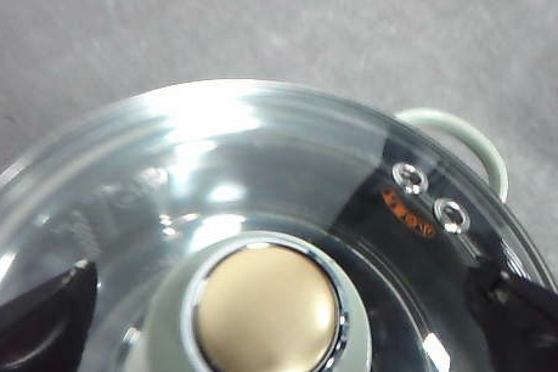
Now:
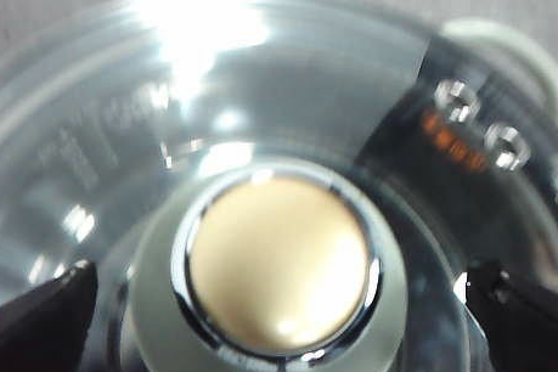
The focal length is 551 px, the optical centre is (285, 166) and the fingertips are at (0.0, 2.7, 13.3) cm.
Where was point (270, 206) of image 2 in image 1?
[260, 269]
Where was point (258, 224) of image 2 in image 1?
[250, 284]
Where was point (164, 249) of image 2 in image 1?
[174, 306]
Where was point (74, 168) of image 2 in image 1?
[81, 241]
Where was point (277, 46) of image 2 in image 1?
[261, 134]
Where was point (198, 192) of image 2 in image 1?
[203, 258]
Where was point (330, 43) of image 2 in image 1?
[305, 131]
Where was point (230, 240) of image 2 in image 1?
[228, 297]
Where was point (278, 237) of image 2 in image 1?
[266, 295]
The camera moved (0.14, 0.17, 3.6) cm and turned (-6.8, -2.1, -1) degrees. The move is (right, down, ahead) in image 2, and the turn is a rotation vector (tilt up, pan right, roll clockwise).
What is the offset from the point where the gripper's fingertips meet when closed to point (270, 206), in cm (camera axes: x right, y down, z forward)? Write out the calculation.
Match in image 1: (260, 269)
Lens distortion: small
Without the rotation = (260, 269) rotated by (6.8, 2.1, 1) degrees = (279, 202)
Shift in x = 279 − 270 = 9 px, too small to triangulate
Depth ≈ 12.3 cm
Right of the camera = (x − centre x) × depth ÷ focal length = (270 − 285) × 12.3 ÷ 551 = -0.3 cm
Down from the camera = (y − centre y) × depth ÷ focal length = (206 − 166) × 12.3 ÷ 551 = 0.9 cm
From the fingertips = (right, down, depth) − fingertips = (-0.3, 0.9, 12.3) − (0.0, 2.7, 13.3) = (-0.3, -1.8, -1.0) cm
Between the fingers? no
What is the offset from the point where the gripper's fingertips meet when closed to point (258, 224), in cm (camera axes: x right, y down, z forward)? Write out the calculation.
Match in image 1: (250, 284)
Lens distortion: small, but the point shifts too little to triangulate reliably
Depth ≈ 12.1 cm
Right of the camera = (x − centre x) × depth ÷ focal length = (258 − 285) × 12.1 ÷ 551 = -0.6 cm
Down from the camera = (y − centre y) × depth ÷ focal length = (224 − 166) × 12.1 ÷ 551 = 1.3 cm
From the fingertips = (right, down, depth) − fingertips = (-0.6, 1.3, 12.1) − (0.0, 2.7, 13.3) = (-0.6, -1.4, -1.2) cm
Between the fingers? maybe
